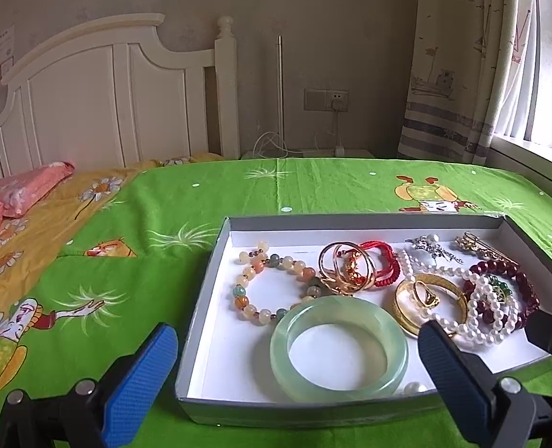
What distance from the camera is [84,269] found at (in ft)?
0.821

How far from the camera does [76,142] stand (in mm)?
1105

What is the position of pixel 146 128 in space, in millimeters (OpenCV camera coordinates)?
(-541, -403, 1096)

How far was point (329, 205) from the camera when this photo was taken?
34.5 cm

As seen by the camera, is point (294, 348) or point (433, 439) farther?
point (294, 348)

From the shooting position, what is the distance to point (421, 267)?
0.710ft

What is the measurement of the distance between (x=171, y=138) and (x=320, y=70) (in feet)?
2.129

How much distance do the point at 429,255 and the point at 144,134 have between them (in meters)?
1.188

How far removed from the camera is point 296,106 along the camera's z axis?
109.5 centimetres

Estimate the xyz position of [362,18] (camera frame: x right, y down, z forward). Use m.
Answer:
(0.321, -0.820, 0.916)

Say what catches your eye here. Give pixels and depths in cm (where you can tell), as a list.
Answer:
- white headboard (108,106): 104.1 cm
- grey tray (203,301): 17.6 cm
- red cord (353,267)
- pale green jade bangle (339,351)
- pastel bead bracelet (270,284)
- curtain (465,49): 63.1 cm

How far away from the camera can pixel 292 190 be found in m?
0.389

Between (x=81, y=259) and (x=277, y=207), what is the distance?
23.4 centimetres

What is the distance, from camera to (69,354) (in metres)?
0.160

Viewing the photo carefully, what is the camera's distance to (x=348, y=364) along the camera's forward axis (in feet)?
0.503

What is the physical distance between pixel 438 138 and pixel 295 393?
0.906 m

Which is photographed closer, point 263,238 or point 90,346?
point 90,346

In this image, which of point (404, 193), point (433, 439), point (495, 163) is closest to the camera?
point (433, 439)
